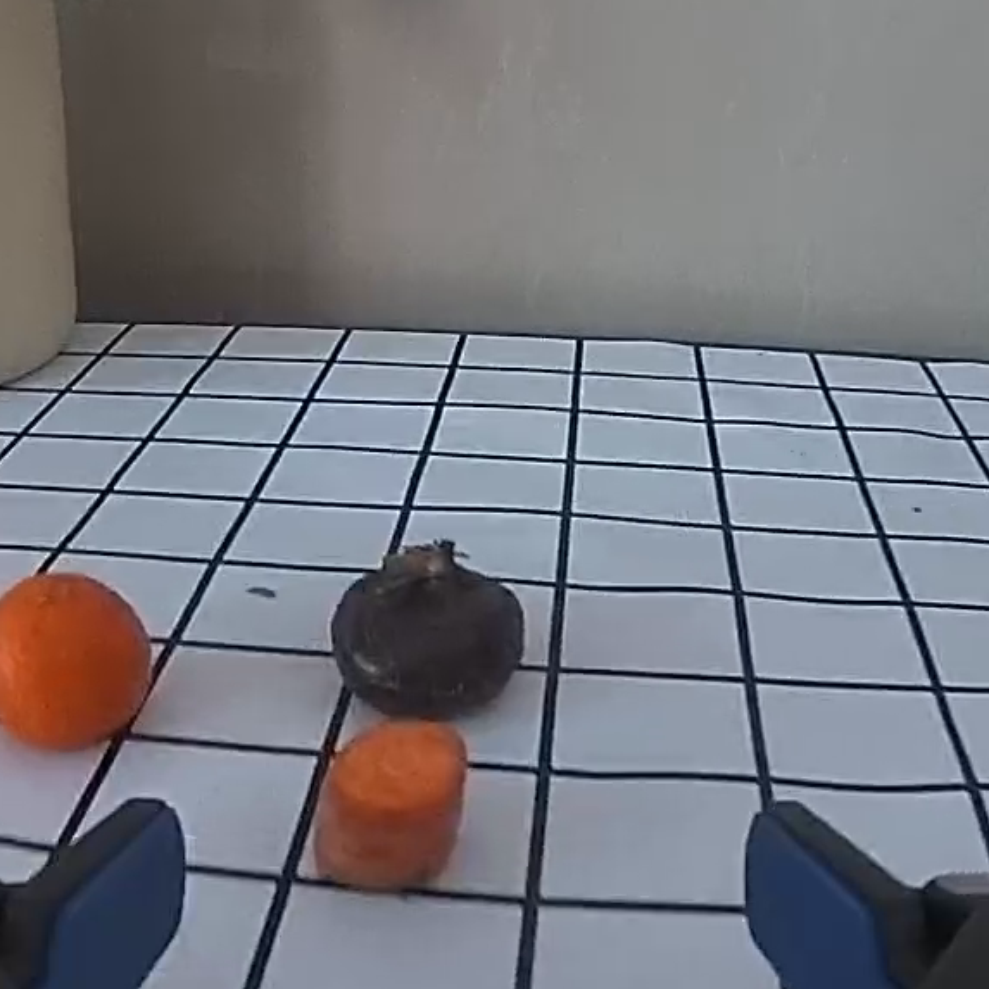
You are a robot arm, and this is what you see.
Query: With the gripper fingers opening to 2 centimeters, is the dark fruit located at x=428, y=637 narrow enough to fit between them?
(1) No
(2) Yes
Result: 1
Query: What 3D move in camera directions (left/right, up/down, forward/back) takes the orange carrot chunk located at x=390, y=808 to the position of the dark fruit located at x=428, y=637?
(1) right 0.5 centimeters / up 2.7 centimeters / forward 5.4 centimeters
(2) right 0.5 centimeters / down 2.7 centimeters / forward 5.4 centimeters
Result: 1
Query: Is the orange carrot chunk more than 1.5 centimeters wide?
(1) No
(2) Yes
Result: 2
